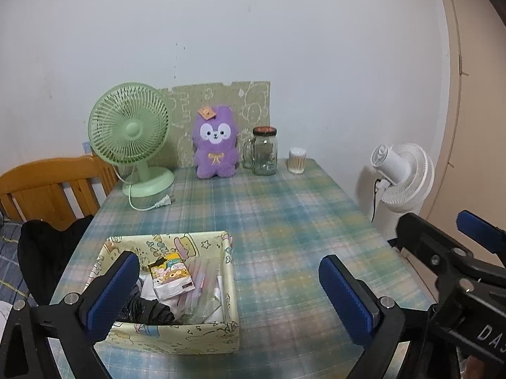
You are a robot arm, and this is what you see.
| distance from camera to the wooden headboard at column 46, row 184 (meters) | 0.687 |
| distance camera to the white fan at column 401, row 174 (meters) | 0.614 |
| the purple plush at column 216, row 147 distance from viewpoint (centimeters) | 62.8 |
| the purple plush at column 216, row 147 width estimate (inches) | 5.2 |
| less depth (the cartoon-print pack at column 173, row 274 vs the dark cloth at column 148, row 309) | dark cloth |
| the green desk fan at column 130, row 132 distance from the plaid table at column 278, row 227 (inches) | 15.9 |
